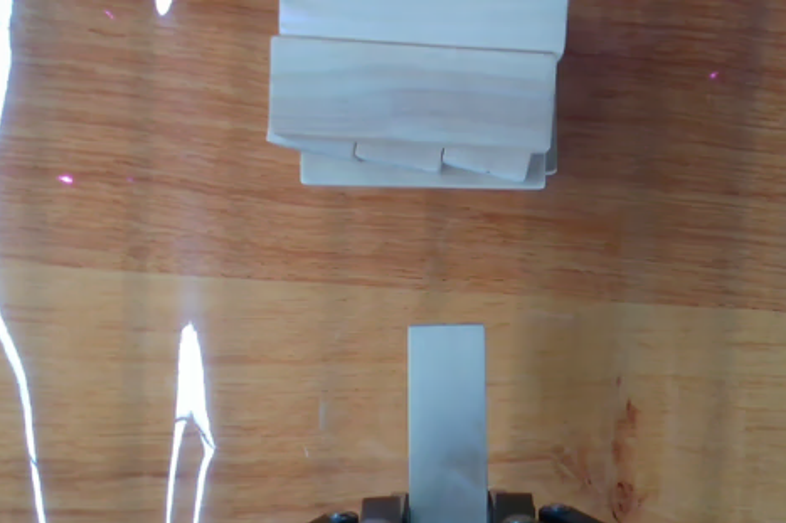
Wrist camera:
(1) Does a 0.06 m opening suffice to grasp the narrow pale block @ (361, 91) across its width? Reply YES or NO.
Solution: YES
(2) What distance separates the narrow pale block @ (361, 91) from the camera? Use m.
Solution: ~0.203 m
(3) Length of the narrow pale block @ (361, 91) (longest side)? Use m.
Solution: ~0.075 m
